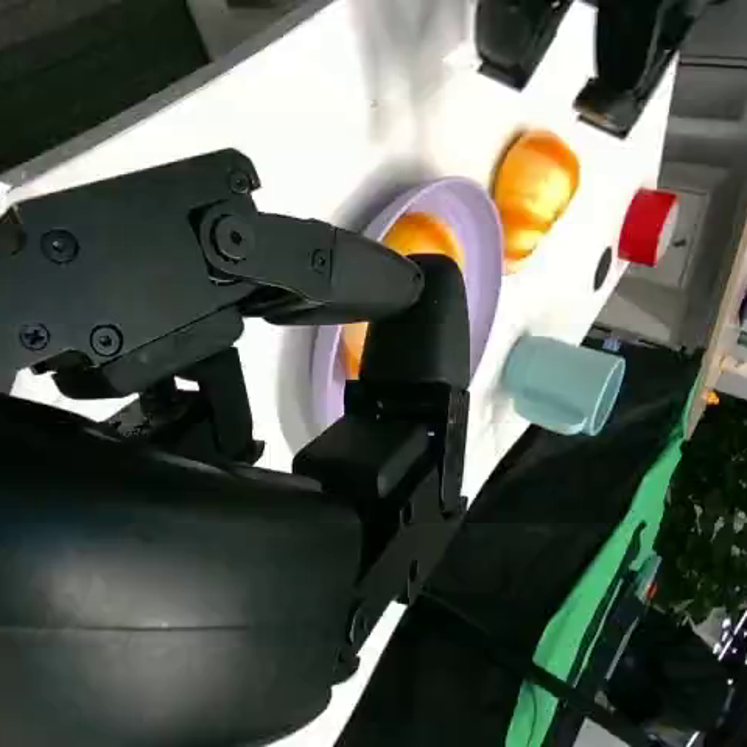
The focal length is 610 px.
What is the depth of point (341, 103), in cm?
27.7
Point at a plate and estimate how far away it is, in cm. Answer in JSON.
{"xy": [472, 210], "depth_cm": 38.4}
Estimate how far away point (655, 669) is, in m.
3.04
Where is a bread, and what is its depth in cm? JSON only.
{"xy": [410, 237], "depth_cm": 31.9}
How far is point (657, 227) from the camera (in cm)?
74.2
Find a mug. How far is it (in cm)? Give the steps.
Location: (565, 388)
Opposite edges: (502, 372), (615, 401)
Apparent span = sqrt((615 - 502)^2 + (401 - 372)^2) = 117 px
Physical span: about 11.2 cm
Distance from the camera = focal length * physical span / apparent span = 610 * 11.2 / 117 = 58.4 cm
